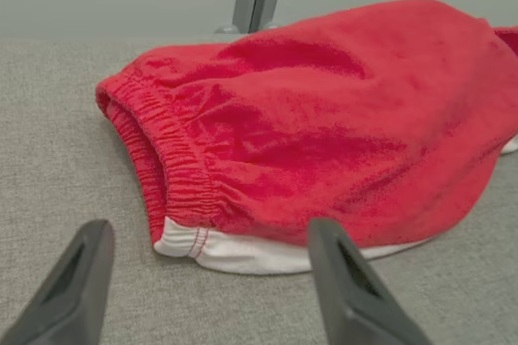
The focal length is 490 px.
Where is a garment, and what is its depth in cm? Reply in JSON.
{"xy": [344, 118], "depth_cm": 20.3}
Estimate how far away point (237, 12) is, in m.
0.677
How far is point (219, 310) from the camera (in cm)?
18.6
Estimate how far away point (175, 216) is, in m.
0.186
